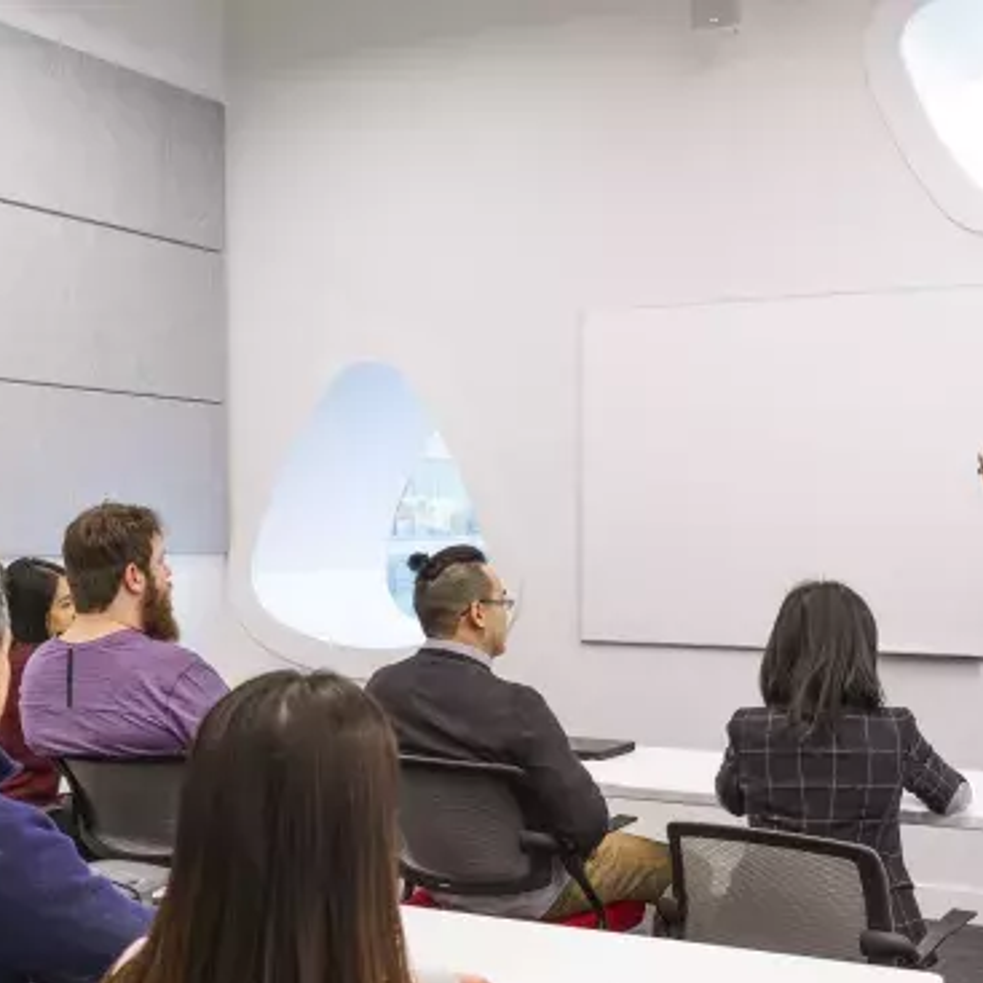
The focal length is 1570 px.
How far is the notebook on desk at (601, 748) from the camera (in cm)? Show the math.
Edges: (570, 747), (635, 747)
Actual size ≈ 15.0 cm
Size in pixels = 635 − 570 = 65 px
Depth = focal length × actual size / size in pixels = 1570 × 15.0 / 65 = 362.3 cm
